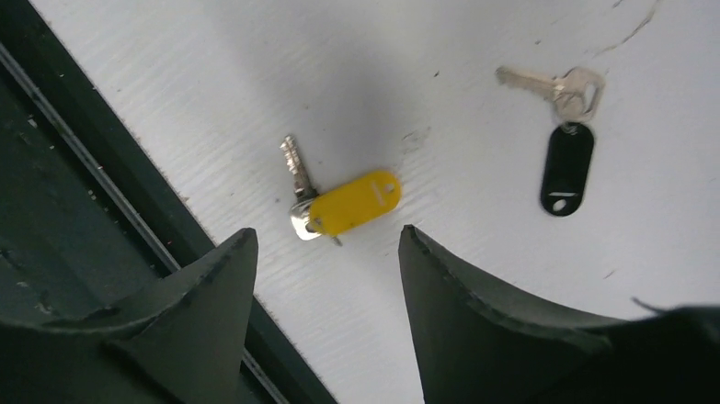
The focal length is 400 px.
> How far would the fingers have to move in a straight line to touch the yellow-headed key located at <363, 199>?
approx. 5.3 cm
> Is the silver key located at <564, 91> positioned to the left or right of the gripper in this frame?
right
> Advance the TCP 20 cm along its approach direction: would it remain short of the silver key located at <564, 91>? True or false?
false
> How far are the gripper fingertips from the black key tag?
approx. 13.4 cm
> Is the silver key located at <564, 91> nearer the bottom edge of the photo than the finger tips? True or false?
false
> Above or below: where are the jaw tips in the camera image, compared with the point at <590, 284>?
above
